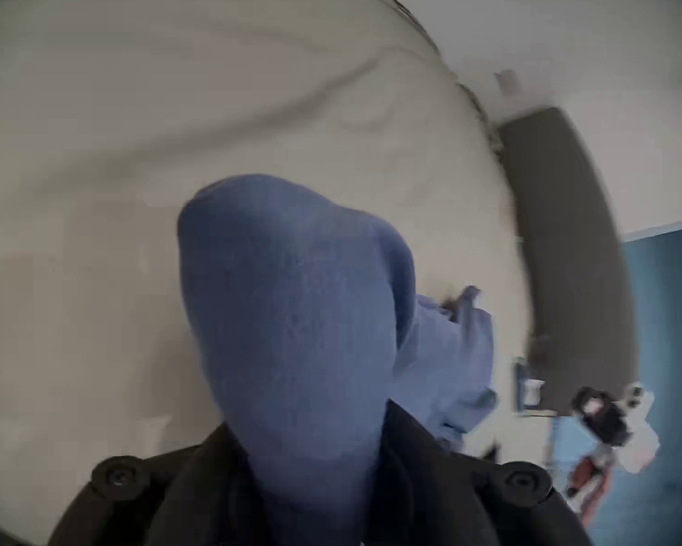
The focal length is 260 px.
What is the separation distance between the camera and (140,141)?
10.6cm

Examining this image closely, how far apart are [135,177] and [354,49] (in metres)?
0.360

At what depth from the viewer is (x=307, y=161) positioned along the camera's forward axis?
0.193 m

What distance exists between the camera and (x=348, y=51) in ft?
0.907

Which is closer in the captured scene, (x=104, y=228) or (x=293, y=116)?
(x=104, y=228)

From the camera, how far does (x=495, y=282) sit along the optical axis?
0.513 m

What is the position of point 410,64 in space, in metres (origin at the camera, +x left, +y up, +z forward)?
(-0.166, 0.474, 0.457)

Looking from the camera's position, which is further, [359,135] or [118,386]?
[359,135]

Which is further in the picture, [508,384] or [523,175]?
[523,175]

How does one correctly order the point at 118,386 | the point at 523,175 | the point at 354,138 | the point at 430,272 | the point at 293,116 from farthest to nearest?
the point at 523,175 → the point at 430,272 → the point at 354,138 → the point at 293,116 → the point at 118,386

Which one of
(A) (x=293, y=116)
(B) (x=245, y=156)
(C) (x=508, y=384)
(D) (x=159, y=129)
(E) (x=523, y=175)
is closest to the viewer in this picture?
(D) (x=159, y=129)

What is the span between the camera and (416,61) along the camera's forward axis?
0.501 metres

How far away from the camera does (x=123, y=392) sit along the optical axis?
0.292 ft

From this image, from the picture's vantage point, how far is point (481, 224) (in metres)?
0.509

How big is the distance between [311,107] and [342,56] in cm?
14.7

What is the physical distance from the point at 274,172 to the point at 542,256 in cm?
120.1

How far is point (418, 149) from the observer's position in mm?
349

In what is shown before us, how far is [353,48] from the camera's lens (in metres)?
0.289

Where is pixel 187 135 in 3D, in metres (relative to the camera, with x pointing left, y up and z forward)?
(0.094, 0.085, 0.127)

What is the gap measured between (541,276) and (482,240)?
2.350ft

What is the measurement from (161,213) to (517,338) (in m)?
0.823

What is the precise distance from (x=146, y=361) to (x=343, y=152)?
8.82 inches

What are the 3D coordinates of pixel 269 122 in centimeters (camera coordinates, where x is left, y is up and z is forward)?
(5.4, 11.5, 17.1)
